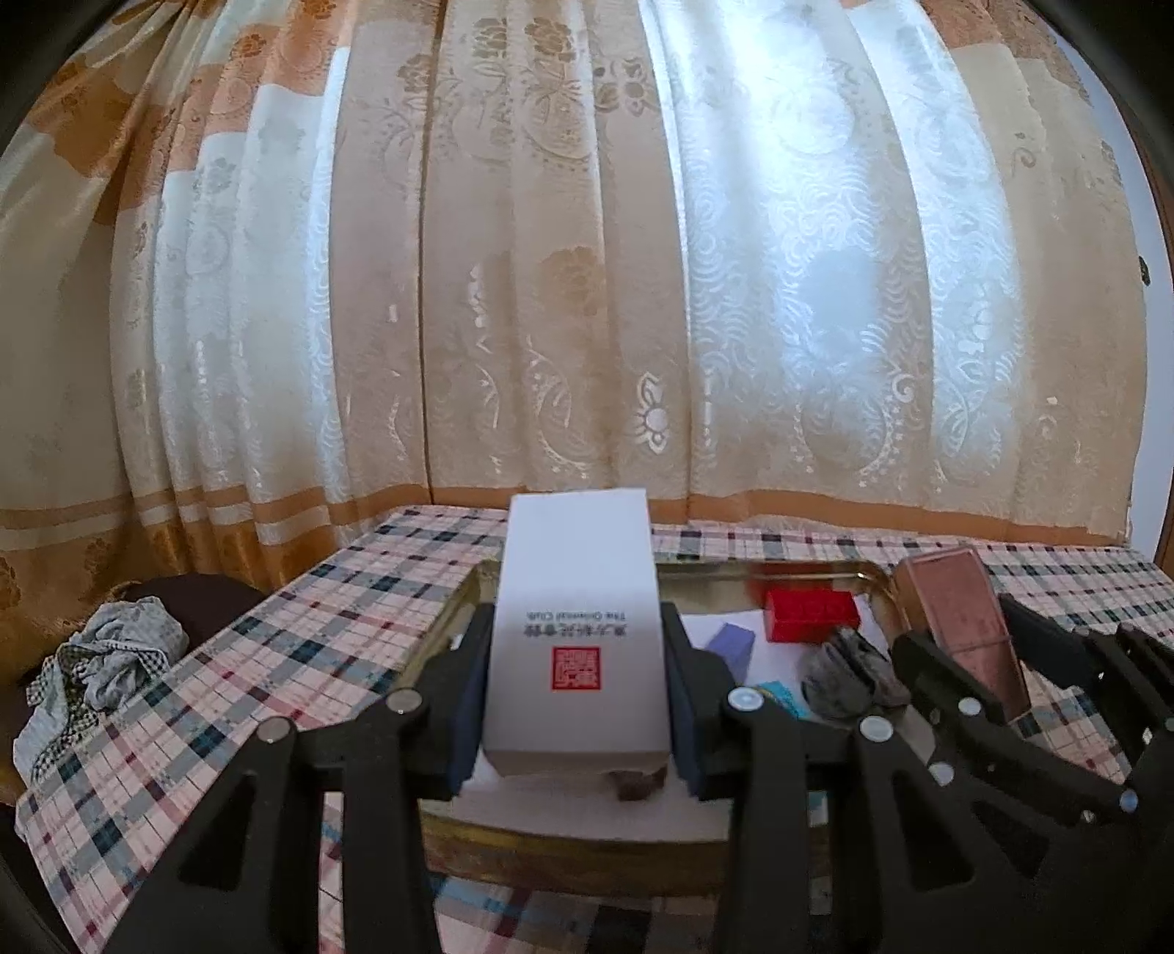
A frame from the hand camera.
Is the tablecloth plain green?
No, it's a multicoloured plaid.

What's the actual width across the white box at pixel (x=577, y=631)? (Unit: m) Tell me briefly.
Maybe 0.039 metres.

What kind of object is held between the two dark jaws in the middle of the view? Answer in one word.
Box

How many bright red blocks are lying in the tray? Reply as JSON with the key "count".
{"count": 1}

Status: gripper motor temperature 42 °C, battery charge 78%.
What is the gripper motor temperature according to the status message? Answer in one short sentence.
The gripper motor temperature is 42 °C.

